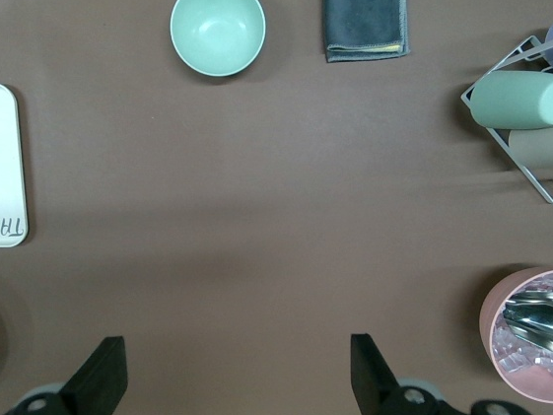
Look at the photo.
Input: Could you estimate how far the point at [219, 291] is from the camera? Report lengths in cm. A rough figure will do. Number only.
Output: 64
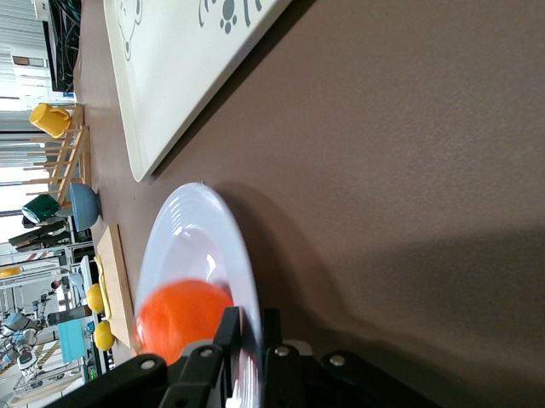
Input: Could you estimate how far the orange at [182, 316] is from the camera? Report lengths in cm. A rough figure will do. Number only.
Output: 18
